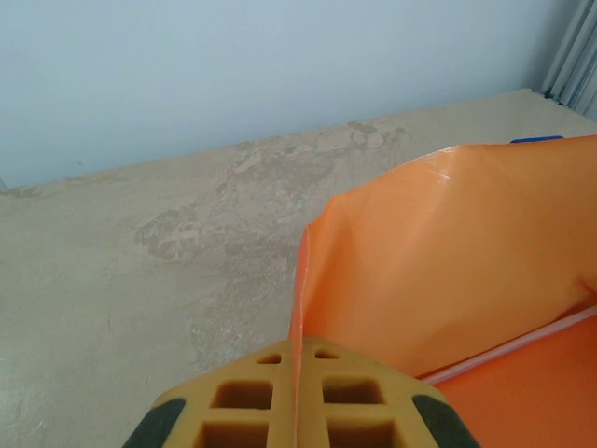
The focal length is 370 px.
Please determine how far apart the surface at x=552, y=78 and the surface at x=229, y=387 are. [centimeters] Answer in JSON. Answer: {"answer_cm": 81.3}
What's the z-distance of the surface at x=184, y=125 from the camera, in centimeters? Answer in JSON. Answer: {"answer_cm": 52.0}
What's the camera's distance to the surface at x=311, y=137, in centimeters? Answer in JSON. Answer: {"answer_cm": 51.8}
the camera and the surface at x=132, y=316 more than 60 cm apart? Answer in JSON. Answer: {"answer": false}
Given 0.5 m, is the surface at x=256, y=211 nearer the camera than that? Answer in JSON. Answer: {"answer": true}
